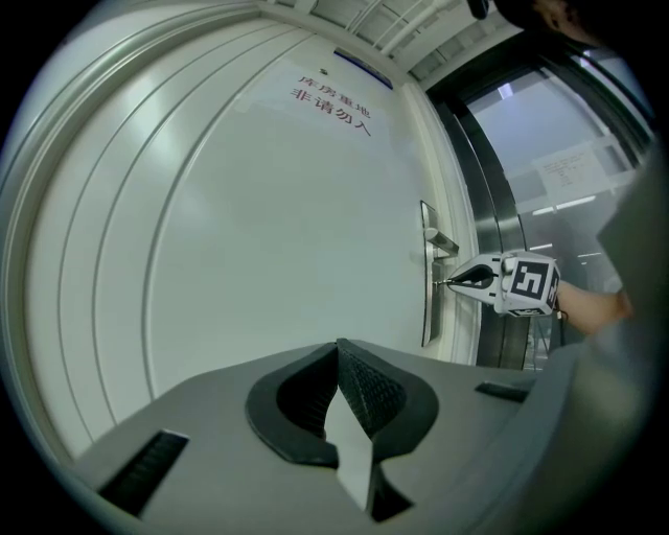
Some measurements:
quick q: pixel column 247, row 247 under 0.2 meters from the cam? yep
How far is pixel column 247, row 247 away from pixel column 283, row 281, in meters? 0.055 meters
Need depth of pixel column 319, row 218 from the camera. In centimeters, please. 20.2 centimeters
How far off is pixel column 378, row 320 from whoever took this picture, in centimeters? 23.4 centimeters
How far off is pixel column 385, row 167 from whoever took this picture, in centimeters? 29.2 centimeters
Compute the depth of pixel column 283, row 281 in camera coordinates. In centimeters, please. 17.0 centimeters
